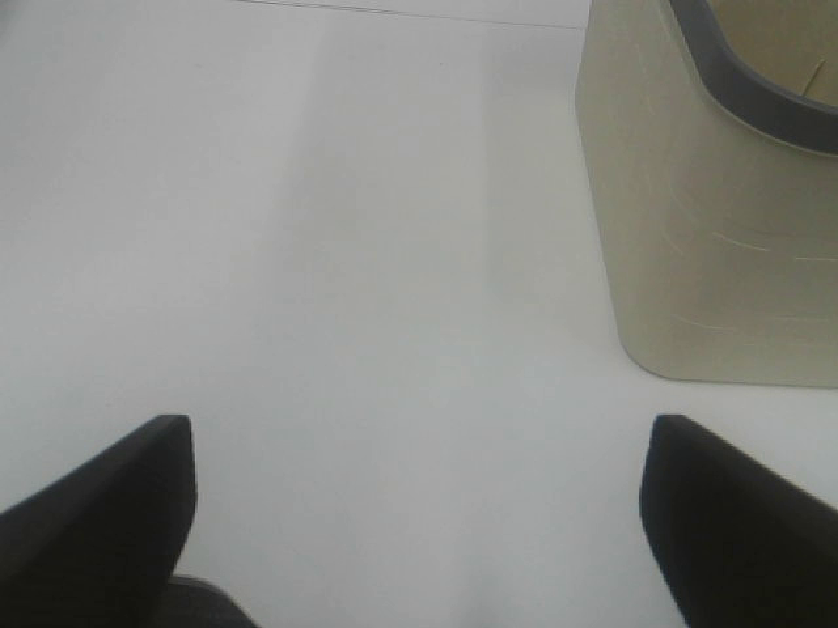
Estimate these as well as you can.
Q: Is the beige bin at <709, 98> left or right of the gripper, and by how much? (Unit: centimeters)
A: Right 12.2 cm
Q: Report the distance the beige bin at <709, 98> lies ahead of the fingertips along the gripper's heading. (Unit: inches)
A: 6.9 in
